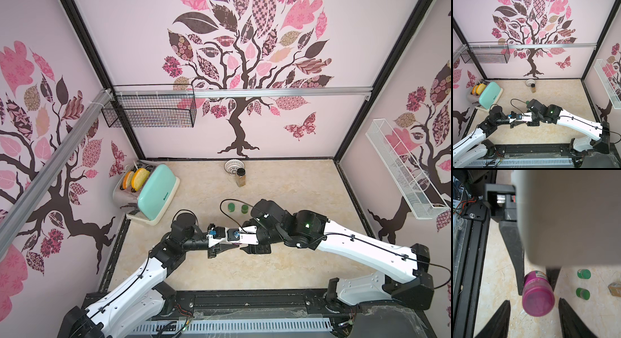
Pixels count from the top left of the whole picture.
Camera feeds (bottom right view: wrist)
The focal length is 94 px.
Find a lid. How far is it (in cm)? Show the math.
Location: (538, 304)
Endpoints: (522, 301), (554, 301)
Apparent size = 554 - 522 = 32 px
Actual size ~ 3.2 cm
Distance from the camera = focal length * actual size / apparent size = 94 * 3.2 / 32 = 9.4 cm
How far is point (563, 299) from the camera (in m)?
0.097
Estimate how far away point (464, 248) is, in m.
0.287
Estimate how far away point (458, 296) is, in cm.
26.4
